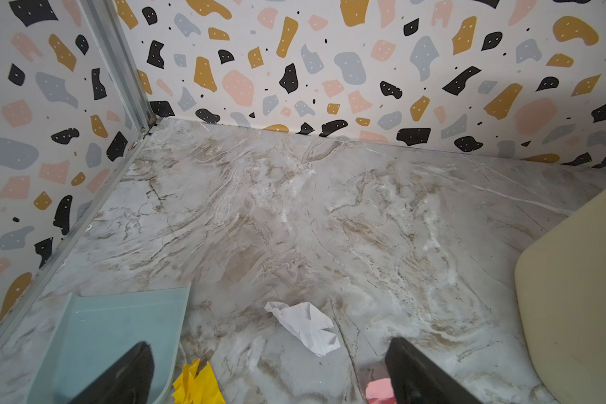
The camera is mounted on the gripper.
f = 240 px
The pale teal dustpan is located 24.0 cm from the end effector's fingertips.
